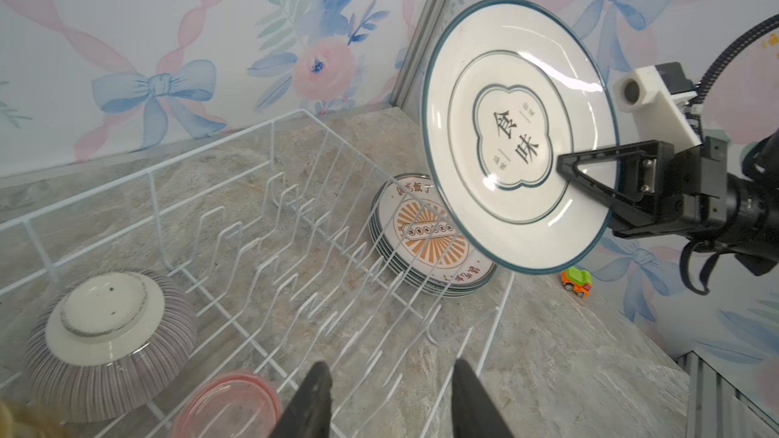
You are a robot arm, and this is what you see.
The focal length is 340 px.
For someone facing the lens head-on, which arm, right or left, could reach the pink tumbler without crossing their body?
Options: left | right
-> right
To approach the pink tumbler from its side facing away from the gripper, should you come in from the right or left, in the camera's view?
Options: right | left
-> left
